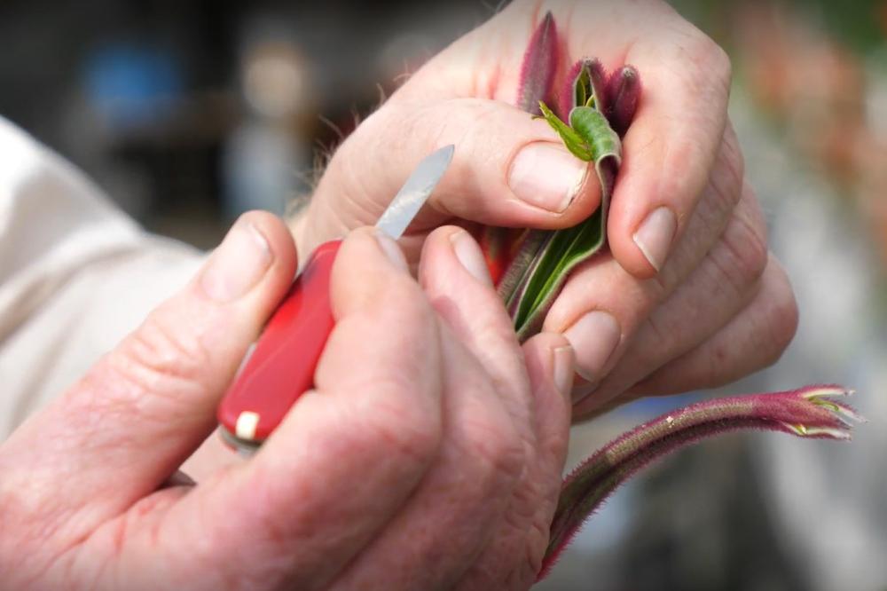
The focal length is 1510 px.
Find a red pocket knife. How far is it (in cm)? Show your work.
Pixel: (308, 327)
Endpoints: (225, 441), (449, 145)
Size in pixels = √((449 − 225)² + (441 − 145)²) = 371 px
Real size ≈ 7.8 cm
Distance = focal length × real size ÷ size in pixels = 1510 × 7.8 ÷ 371 = 31.7 cm
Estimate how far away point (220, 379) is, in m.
0.324
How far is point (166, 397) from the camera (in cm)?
32.3
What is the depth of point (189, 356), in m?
0.322
